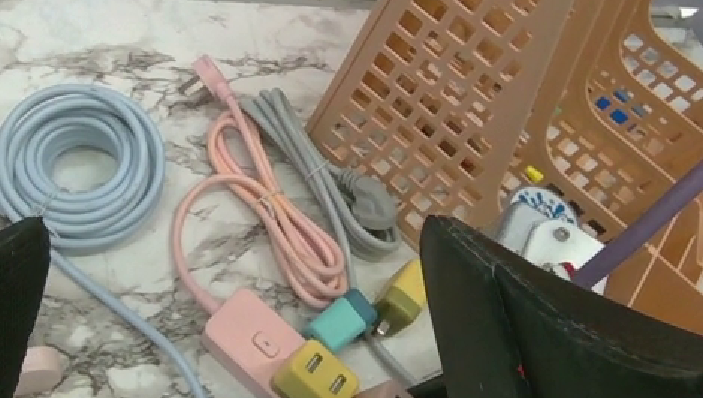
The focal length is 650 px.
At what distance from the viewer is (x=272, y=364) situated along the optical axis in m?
0.421

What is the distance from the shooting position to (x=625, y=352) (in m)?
0.078

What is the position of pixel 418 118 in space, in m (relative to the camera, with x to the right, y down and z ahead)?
(0.045, -0.056, 0.456)

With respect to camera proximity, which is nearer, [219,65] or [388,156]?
[388,156]

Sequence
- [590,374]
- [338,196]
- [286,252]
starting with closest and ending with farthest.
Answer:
[590,374], [286,252], [338,196]

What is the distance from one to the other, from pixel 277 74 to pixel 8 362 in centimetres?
47.6

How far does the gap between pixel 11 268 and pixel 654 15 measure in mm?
879

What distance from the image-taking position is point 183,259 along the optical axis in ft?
1.483

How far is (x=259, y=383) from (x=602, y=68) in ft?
1.400

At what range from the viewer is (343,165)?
532 millimetres

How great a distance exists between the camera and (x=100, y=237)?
421 millimetres

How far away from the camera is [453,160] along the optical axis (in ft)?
1.505

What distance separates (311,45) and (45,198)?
0.977 feet

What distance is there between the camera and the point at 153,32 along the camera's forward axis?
21.43 inches

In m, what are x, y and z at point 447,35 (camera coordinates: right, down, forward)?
(0.058, -0.100, 0.399)

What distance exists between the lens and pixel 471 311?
0.121 metres

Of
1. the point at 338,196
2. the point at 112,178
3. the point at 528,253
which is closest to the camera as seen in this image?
the point at 528,253

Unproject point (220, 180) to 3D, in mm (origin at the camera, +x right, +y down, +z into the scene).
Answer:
(-99, -14, 482)

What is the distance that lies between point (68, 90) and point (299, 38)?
24.9 centimetres

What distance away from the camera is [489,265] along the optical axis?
0.376 ft

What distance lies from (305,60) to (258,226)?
0.181m

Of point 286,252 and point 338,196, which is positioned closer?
point 286,252

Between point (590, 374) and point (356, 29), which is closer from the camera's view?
point (590, 374)
